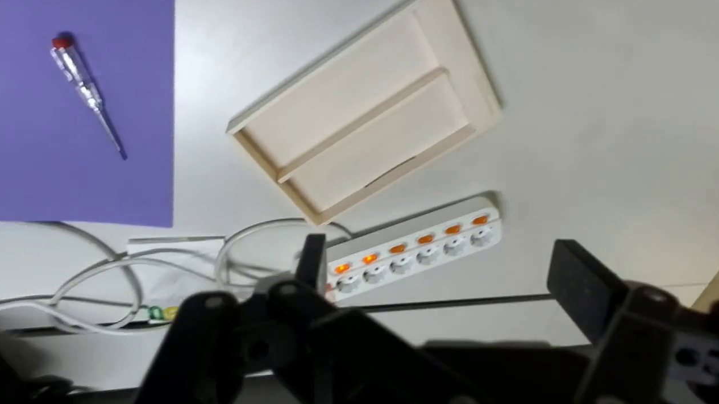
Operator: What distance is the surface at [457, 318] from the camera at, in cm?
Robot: 81
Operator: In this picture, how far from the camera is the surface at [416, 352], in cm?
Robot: 9
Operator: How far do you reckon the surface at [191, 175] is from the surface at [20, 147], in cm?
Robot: 18
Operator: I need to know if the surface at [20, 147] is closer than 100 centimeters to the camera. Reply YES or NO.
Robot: YES
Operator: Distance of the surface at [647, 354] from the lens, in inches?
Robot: 3
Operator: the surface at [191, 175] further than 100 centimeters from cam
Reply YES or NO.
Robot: NO
